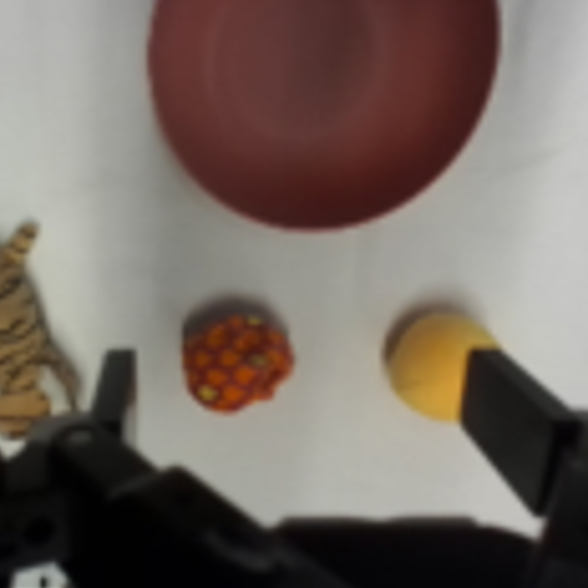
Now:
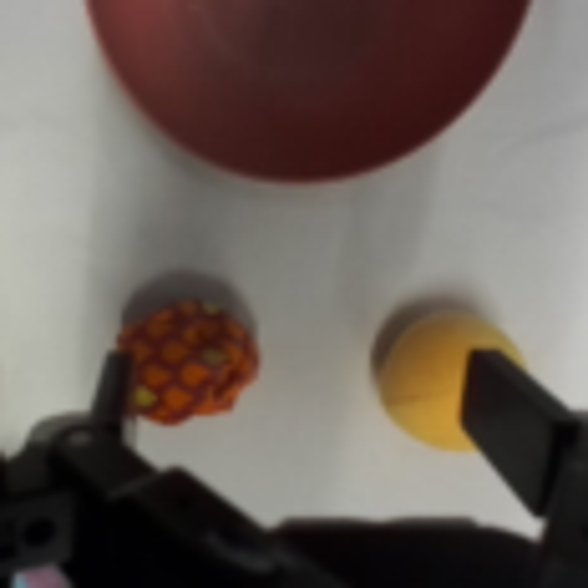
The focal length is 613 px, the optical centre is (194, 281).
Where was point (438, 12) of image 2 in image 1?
[424, 83]
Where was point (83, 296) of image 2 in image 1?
[151, 315]
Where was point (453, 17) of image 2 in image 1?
[436, 88]
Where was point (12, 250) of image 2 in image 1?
[94, 282]
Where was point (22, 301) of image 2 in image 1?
[103, 321]
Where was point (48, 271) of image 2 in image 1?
[122, 297]
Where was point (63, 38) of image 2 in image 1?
[127, 116]
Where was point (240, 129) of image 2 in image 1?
[272, 184]
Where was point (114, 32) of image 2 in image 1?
[173, 124]
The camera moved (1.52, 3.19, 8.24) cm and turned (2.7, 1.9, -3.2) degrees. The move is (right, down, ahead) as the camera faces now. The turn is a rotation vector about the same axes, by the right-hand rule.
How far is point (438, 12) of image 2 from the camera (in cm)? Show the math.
In image 1: (424, 83)
Lens distortion: small
Corrected for the turn = (424, 83) rotated by (-2.7, -1.9, 3.2) degrees = (408, 129)
Parallax in y = 129 - 12 = 117 px
Pixels from centre = 129 - 281 = -152 px
Depth = (focal length * move down - pixels from centre * move ahead) / parallax = (613 * 3.19 - (-152) * 8.24) / 117 = (1955.47 - (-1252.48)) / 117 = 3207.95 / 117 = 27.4 cm
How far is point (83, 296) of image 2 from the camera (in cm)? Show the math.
In image 1: (151, 315)
Lens distortion: small
Corrected for the turn = (151, 315) rotated by (-2.7, -1.9, 3.2) degrees = (128, 341)
Parallax in x = 128 - 83 = 45 px
Pixels from centre = 128 - 194 = -66 px
Depth = (focal length * move right - pixels from centre * move ahead) / parallax = (613 * 1.52 - (-66) * 8.24) / 45 = (931.76 - (-543.84)) / 45 = 1475.6 / 45 = 32.8 cm
